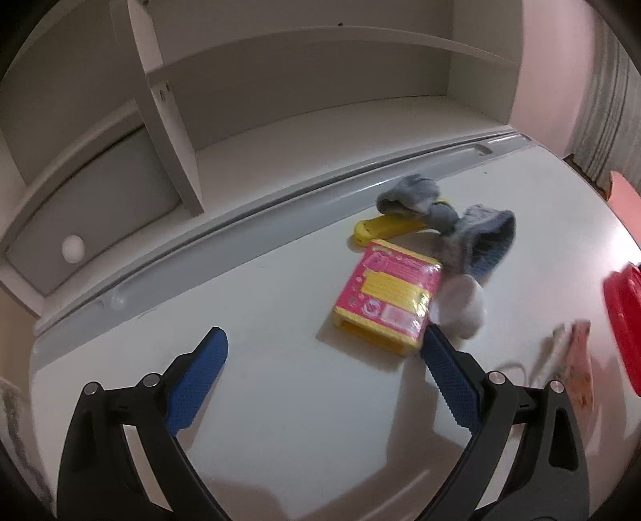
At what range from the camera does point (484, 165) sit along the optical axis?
208 millimetres

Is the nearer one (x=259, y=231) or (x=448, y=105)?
(x=259, y=231)

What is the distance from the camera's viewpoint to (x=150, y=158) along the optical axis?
141 millimetres

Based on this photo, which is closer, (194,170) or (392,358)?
(392,358)

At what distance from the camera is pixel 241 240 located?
16.6 cm

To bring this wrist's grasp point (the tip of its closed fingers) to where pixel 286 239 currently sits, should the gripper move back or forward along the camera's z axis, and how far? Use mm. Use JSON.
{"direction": "forward", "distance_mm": 32}

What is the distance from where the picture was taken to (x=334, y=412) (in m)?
0.098

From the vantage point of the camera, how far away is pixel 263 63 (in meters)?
0.224

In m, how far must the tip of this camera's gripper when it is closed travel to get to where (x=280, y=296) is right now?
0.028

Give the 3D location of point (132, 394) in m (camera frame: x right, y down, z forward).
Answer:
(-0.063, 0.044, 0.054)

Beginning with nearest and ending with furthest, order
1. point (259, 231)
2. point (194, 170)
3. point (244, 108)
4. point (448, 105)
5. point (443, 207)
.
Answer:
point (443, 207)
point (259, 231)
point (194, 170)
point (244, 108)
point (448, 105)

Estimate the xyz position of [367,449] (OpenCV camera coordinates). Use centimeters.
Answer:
(2.0, 8.4, 8.5)

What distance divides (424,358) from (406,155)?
0.192m

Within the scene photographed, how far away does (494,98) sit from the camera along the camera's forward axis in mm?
283

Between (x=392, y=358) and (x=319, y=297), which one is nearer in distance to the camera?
(x=392, y=358)

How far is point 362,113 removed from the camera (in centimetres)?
29.4

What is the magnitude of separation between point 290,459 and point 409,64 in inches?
19.56

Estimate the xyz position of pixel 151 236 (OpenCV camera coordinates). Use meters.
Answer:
(-0.148, -0.021, 0.176)

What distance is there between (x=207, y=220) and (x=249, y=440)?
0.158 meters

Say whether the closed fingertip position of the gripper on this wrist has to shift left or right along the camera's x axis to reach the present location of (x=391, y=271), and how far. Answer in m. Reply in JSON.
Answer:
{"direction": "right", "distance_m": 0.035}

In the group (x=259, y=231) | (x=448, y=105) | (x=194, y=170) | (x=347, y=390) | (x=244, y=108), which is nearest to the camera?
(x=347, y=390)

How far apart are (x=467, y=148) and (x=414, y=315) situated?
240mm

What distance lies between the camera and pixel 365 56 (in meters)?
0.265

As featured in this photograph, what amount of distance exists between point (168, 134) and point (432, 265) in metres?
0.185

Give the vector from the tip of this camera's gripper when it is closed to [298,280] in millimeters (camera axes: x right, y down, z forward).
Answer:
(-13, -23, 12)

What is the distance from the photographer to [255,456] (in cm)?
8.5

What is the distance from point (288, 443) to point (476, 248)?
0.138 meters
